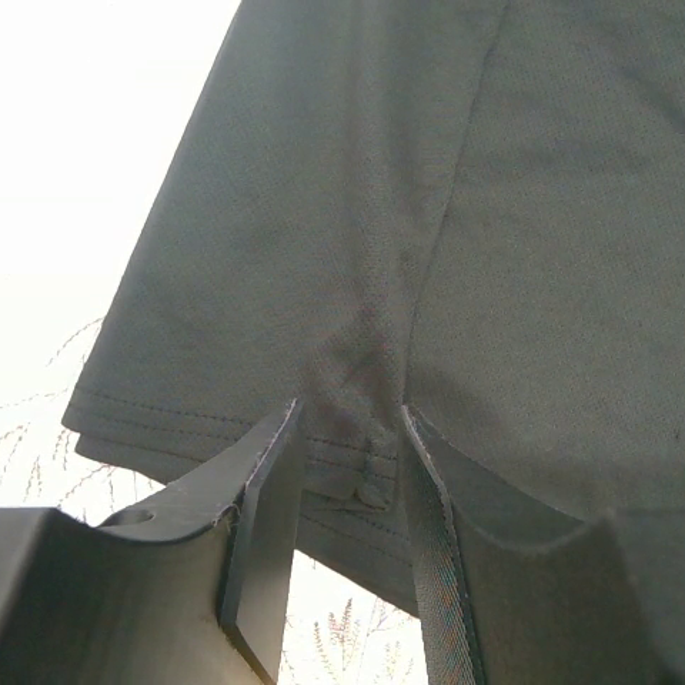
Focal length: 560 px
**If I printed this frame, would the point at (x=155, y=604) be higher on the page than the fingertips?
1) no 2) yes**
1

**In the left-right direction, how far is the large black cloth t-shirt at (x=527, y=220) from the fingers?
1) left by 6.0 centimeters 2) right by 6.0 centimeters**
2

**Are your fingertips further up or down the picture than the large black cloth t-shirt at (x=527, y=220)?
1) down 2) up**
1

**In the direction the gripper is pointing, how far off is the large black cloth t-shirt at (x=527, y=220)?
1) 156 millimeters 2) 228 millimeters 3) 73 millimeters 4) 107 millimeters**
3

